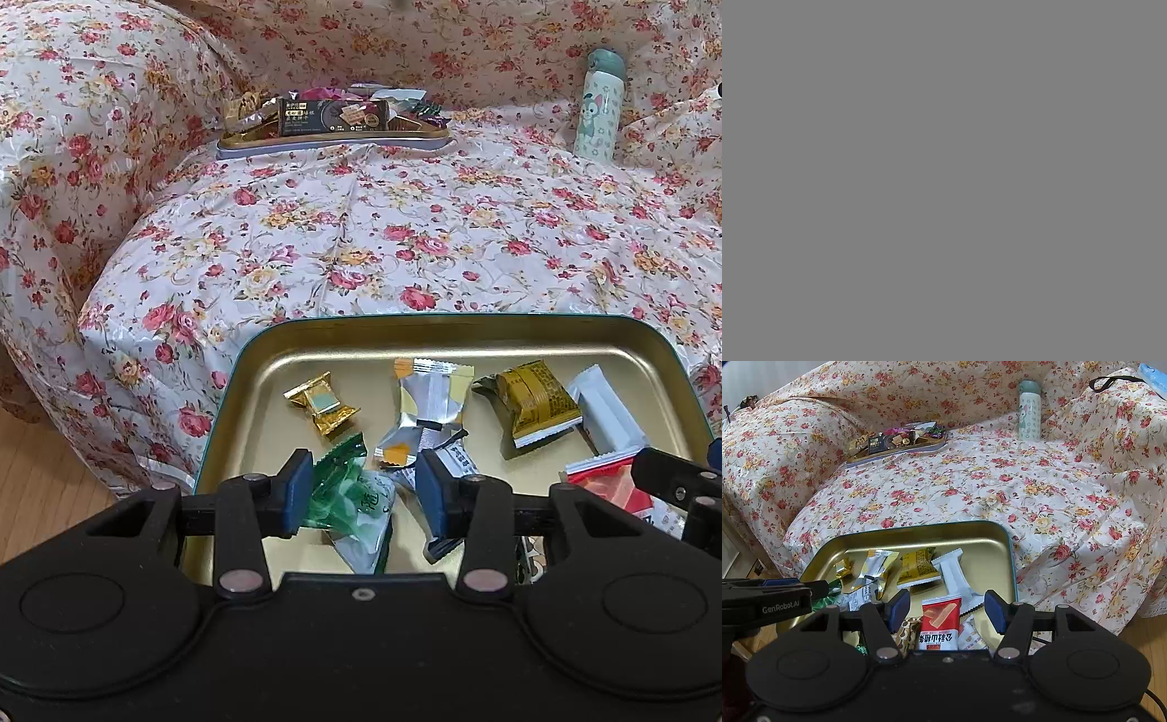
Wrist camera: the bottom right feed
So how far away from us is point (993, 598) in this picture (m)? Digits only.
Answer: 0.112
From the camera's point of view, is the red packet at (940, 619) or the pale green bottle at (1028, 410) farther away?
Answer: pale green bottle
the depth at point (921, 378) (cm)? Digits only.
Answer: 47.0
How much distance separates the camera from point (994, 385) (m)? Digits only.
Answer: 0.476
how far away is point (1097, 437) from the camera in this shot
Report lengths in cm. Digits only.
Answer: 32.2
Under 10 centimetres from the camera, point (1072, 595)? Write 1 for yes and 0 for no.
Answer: 0
